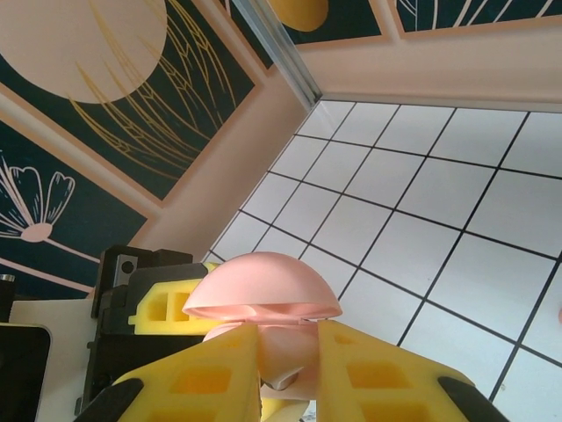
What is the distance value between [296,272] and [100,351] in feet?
0.319

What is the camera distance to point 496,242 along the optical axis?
40.2 centimetres

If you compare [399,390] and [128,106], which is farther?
[128,106]

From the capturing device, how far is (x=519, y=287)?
1.198 ft

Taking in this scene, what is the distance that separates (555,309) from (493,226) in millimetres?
110

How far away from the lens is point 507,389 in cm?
32.6

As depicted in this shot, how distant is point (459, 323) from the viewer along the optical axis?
37.8 cm

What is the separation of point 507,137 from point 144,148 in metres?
0.576

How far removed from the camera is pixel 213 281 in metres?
0.099

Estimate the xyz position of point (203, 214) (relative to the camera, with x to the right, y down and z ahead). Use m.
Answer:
(-0.164, 0.001, 0.734)

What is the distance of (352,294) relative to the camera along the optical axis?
468 millimetres

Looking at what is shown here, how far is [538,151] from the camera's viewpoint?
1.415ft

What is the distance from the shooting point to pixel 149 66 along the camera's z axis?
590mm

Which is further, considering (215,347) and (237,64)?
(237,64)

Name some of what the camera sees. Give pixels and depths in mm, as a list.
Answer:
- lid dome (264, 285): 93 mm
- earbud (283, 356): 85 mm

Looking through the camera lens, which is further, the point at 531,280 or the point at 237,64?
the point at 237,64

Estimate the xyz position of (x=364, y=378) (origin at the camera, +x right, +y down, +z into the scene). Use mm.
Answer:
(17, 34, 71)

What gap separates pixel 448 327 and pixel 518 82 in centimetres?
35.9
